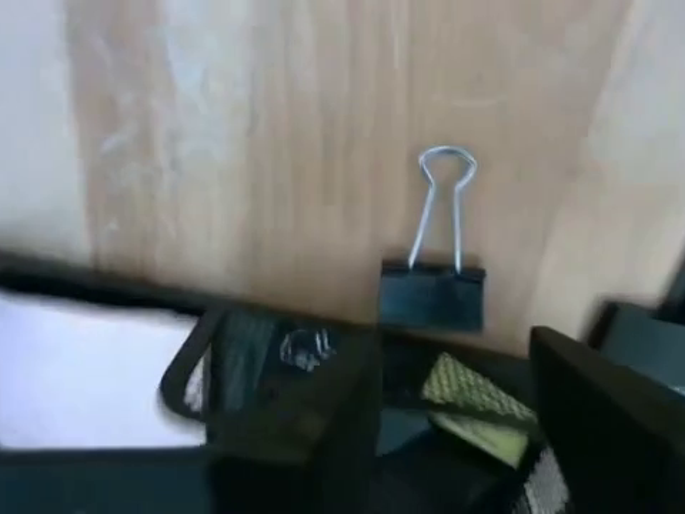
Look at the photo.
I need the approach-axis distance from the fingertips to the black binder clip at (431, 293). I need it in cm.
3.3 cm or so.

